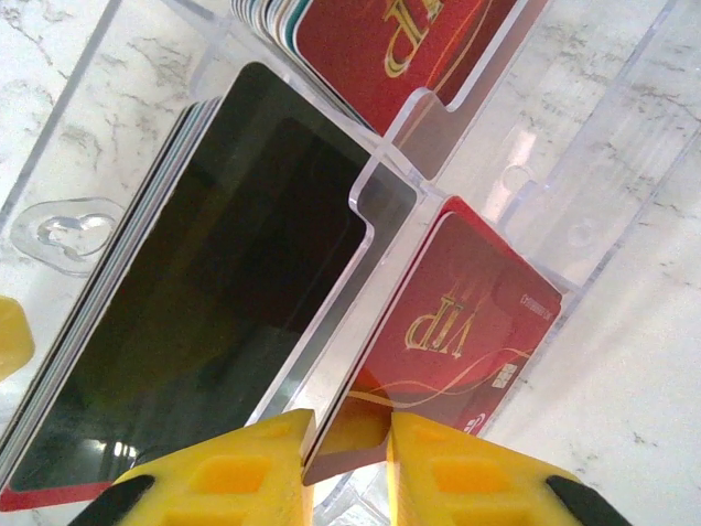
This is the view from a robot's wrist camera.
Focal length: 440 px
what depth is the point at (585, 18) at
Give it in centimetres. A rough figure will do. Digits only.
14
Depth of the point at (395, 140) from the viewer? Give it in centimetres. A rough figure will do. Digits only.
9
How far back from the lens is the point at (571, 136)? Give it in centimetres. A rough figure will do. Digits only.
14
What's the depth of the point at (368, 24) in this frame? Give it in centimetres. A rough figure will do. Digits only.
7
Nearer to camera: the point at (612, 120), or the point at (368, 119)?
point at (368, 119)
